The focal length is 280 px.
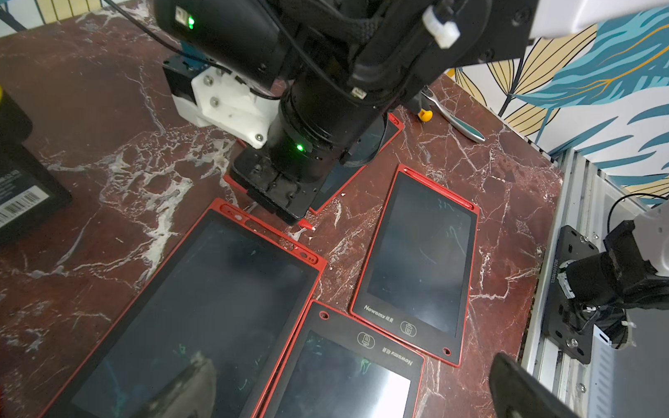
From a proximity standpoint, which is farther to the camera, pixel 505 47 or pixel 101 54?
pixel 101 54

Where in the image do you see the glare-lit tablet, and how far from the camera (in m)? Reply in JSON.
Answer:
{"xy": [342, 394], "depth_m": 0.274}

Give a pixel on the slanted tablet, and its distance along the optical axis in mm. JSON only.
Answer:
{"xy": [419, 245], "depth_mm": 368}

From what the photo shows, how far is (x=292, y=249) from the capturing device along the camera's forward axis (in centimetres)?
32.4

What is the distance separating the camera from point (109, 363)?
24.4cm

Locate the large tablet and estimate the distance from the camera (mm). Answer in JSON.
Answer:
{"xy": [196, 305], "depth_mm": 276}

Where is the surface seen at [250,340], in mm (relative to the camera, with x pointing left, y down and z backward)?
(80, 119, -275)

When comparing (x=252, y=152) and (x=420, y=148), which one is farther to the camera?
(x=420, y=148)

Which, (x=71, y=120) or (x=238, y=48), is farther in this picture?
(x=71, y=120)

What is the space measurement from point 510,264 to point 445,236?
11.3cm

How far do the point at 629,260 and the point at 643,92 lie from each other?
348 millimetres

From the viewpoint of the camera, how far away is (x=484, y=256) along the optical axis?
392 mm

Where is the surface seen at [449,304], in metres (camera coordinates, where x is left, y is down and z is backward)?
(-0.146, 0.113, -0.343)

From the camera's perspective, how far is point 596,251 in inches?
17.46

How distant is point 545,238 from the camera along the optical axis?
439 millimetres

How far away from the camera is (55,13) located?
0.386m

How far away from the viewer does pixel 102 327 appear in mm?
255

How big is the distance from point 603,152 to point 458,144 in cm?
34.4

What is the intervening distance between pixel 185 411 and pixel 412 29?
14.3 cm

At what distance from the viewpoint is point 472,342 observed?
1.093 feet
